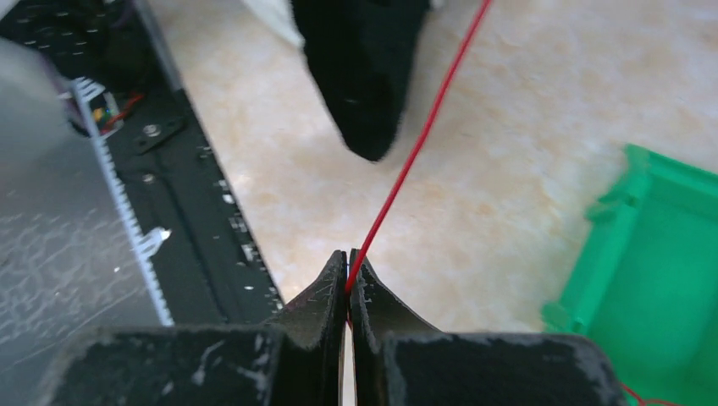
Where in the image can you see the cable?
(415, 152)

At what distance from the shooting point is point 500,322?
314mm

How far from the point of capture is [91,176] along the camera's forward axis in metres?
0.423

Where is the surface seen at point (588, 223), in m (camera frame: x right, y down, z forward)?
(0.194, 0.015, 0.307)

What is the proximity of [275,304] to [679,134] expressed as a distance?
38.5 centimetres

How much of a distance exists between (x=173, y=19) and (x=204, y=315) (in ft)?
1.129

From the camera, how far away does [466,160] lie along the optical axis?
0.336 meters

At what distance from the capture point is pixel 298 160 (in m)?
0.373

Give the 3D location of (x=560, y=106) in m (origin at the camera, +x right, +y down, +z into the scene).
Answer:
(0.179, -0.088, 0.323)

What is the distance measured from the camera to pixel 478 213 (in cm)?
32.8

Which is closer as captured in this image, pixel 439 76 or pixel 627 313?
pixel 627 313

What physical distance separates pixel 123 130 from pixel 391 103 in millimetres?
326

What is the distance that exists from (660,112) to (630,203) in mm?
131

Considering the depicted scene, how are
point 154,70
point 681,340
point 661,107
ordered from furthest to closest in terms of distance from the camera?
point 154,70, point 661,107, point 681,340

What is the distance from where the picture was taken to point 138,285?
0.391 m

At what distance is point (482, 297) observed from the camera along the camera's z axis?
12.57 inches

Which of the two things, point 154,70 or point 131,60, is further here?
point 154,70

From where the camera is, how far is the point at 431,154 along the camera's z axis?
1.128ft
